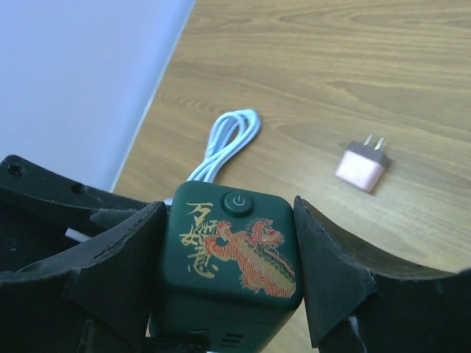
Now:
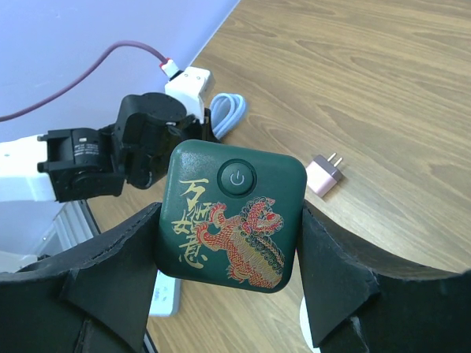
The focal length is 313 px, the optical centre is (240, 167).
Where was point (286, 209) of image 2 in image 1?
moved
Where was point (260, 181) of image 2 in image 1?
moved
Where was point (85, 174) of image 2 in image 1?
moved
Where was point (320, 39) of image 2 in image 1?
[306, 9]
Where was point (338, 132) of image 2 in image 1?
[364, 108]
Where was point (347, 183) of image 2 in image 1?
[398, 167]
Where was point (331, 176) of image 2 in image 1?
[377, 162]
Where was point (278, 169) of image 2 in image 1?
moved
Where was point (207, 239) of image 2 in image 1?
moved
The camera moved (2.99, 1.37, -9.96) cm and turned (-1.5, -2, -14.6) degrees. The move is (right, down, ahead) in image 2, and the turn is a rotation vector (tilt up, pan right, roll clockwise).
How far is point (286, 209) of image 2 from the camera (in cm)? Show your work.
In image 1: it moved, so can't triangulate
Depth by eye ~ 12.4 cm
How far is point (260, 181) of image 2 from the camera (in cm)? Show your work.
In image 1: it moved, so can't triangulate
Depth by eye ~ 12.4 cm
